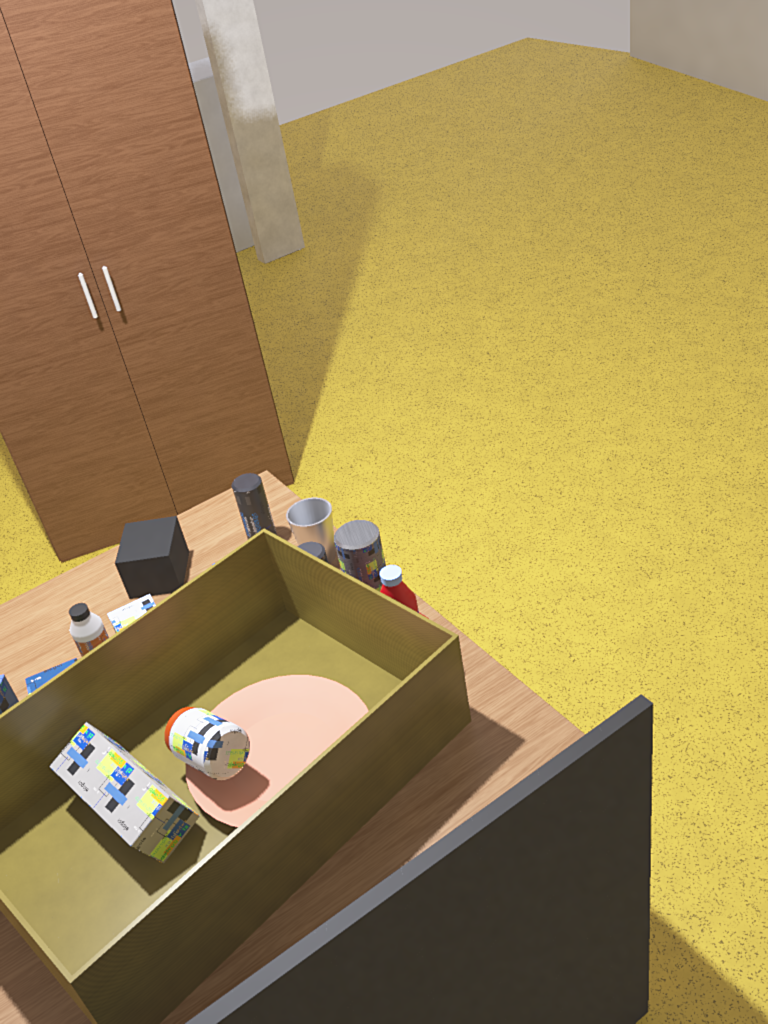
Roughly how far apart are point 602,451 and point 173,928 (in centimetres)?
211.7

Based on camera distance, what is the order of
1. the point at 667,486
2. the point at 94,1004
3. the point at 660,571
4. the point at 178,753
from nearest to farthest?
the point at 94,1004
the point at 178,753
the point at 660,571
the point at 667,486

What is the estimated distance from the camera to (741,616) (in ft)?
7.645

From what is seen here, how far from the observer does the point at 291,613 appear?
1645mm

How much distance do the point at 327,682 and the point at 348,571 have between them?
0.697 ft

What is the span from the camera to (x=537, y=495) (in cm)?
280.6

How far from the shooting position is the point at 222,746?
1.318m

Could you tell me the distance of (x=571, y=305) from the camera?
3.662 metres

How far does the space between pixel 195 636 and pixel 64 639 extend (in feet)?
0.974

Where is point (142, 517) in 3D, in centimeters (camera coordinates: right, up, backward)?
(-69.8, -1.6, -290.4)

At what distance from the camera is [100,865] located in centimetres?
131.5

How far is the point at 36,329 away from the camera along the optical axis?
2507 mm

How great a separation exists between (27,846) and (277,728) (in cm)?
36.8

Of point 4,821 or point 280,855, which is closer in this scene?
point 280,855

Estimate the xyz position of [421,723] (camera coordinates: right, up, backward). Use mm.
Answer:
(49, -278, -1321)

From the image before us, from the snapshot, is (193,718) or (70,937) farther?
(193,718)

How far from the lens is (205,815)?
1352 millimetres
